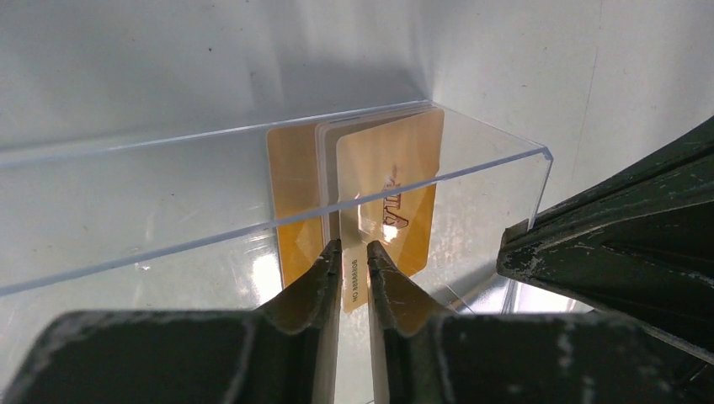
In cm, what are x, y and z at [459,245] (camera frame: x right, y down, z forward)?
(6.0, 2.6, 21.9)

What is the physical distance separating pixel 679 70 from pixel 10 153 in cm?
34.1

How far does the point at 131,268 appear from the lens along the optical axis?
13.4 cm

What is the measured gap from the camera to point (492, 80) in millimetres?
168

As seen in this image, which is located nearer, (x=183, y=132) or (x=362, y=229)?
(x=183, y=132)

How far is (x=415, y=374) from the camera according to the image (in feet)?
0.153

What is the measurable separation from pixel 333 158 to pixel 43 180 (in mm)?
93

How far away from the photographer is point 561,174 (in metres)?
0.231

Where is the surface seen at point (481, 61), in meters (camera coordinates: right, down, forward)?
(0.054, -0.062, 0.160)

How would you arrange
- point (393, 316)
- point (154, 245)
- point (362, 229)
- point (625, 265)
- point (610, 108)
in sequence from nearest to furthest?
point (393, 316), point (625, 265), point (154, 245), point (362, 229), point (610, 108)

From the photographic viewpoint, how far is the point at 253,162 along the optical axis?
13.5 centimetres

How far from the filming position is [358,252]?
0.164m

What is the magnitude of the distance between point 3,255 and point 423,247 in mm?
165

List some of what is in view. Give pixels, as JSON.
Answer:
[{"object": "clear box", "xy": [151, 210]}]

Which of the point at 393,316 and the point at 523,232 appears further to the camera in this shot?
the point at 523,232

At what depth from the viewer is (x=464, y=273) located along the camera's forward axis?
0.235 meters

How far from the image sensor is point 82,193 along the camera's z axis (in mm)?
114

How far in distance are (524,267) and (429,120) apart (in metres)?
0.070
